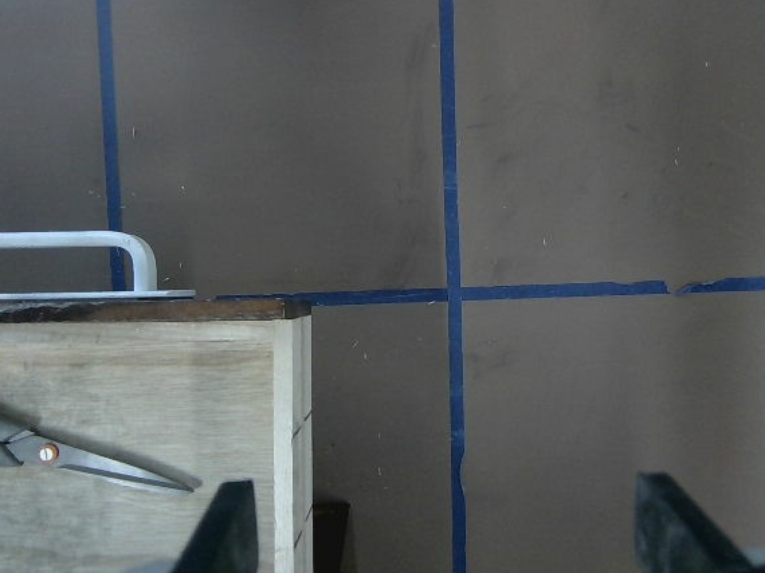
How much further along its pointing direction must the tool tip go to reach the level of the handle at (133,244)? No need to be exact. Around 154 millimeters.
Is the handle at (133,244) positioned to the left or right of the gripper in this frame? Left.
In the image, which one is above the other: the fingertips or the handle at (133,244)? The handle at (133,244).
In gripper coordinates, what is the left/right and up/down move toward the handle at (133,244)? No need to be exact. 143 millimeters to the left; 51 millimeters up.
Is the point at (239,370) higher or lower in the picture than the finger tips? Higher.
